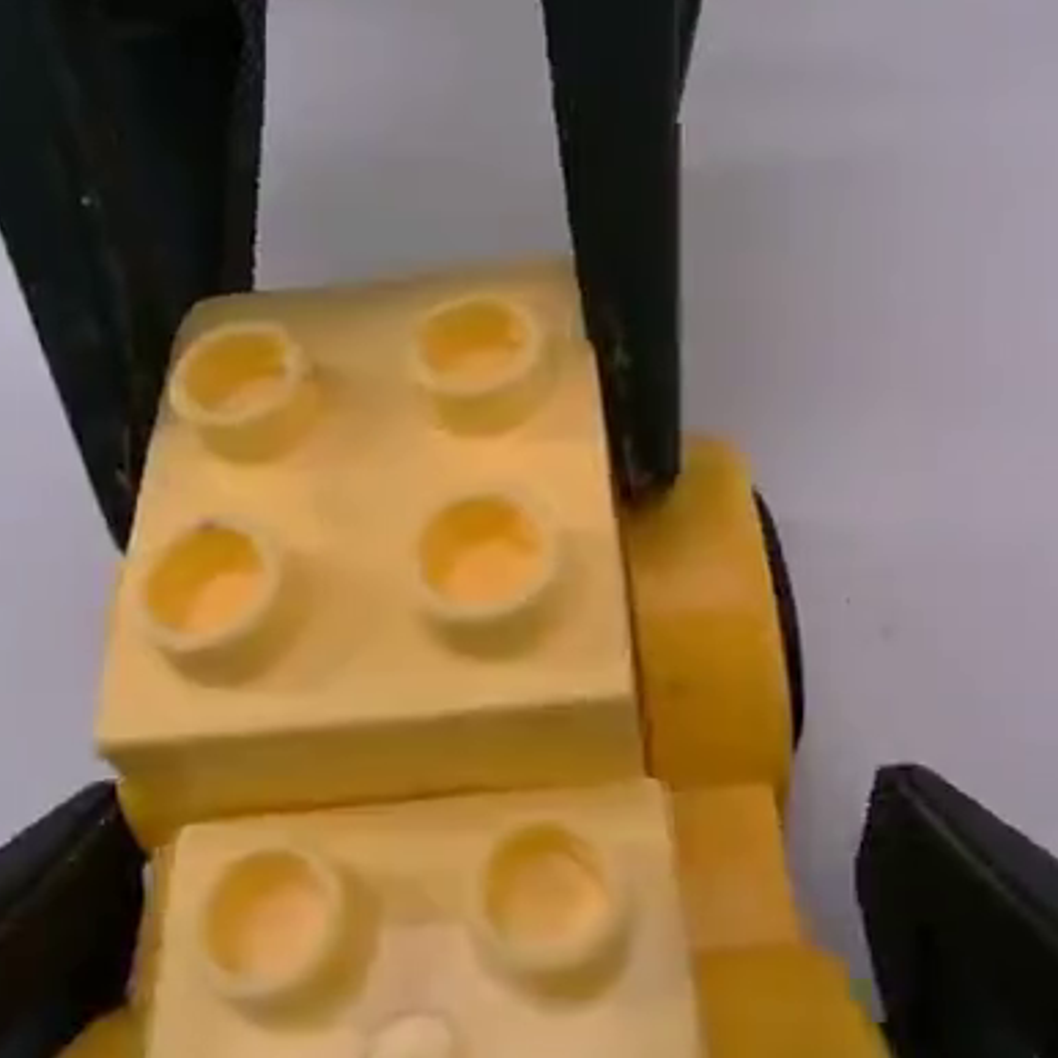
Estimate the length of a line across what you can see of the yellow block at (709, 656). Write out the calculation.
Physical span ≈ 2.7 cm
Edge pixels: (686, 451), (724, 781)
Span in the image = √((724 - 686)² + (781 - 451)²) = 332 px
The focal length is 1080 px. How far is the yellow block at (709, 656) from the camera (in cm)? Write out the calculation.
Depth = focal length · physical span / span in the image = 1080 · 2.7 / 332 = 8.8 cm
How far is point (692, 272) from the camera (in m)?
0.15
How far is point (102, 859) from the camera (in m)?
0.09
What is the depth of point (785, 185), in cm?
16.0
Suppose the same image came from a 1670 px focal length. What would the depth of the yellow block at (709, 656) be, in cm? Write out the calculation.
Depth = focal length · physical span / span in the image = 1670 · 2.7 / 332 = 13.6 cm
